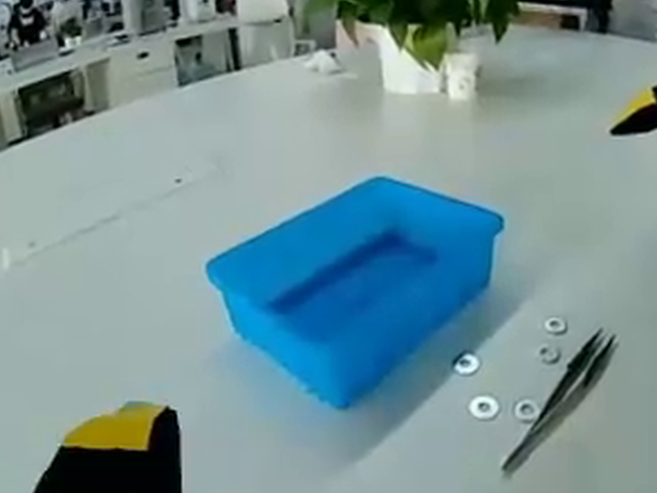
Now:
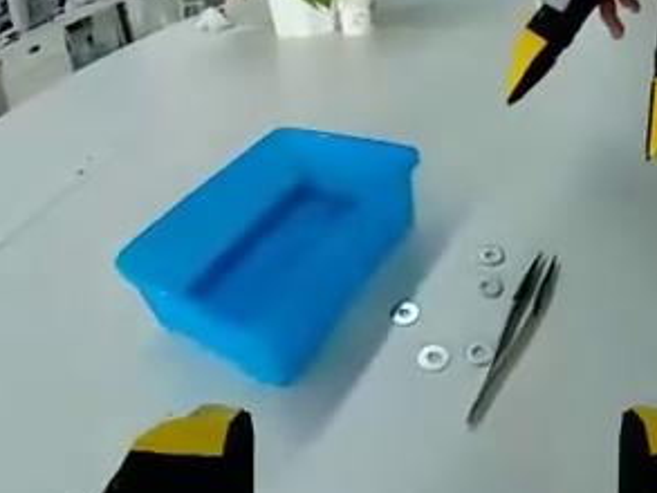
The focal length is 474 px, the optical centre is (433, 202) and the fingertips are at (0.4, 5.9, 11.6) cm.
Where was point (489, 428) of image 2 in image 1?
[524, 477]
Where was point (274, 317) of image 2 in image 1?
[345, 345]
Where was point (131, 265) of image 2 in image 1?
[219, 273]
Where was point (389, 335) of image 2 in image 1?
[447, 380]
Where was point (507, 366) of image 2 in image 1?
[551, 426]
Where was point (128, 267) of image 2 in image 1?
[217, 275]
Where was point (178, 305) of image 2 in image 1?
[257, 319]
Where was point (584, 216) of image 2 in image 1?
[650, 300]
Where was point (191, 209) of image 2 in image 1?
[285, 235]
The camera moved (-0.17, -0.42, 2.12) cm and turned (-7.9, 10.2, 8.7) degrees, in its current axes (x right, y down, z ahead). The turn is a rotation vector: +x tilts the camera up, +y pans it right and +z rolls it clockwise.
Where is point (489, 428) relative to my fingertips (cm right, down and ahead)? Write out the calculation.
In image 1: (524, 477)
Lens distortion: too large to triangulate
Estimated depth ≈ 19.6 cm
Right of the camera ≈ 2.5 cm
Down from the camera ≈ 10.2 cm
From the fingertips = (right, down, depth) - fingertips = (2.5, 10.2, 19.6) - (0.4, 5.9, 11.6) = (2.1, 4.3, 8.0) cm
Would the fingertips close on that exact spot? no
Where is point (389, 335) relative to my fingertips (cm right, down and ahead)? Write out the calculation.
In image 1: (447, 380)
Lens distortion: too large to triangulate
Estimated depth ≈ 24.4 cm
Right of the camera ≈ -2.4 cm
Down from the camera ≈ 7.0 cm
From the fingertips = (right, down, depth) - fingertips = (-2.4, 7.0, 24.4) - (0.4, 5.9, 11.6) = (-2.8, 1.1, 12.8) cm
Would the fingertips close on that exact spot? no
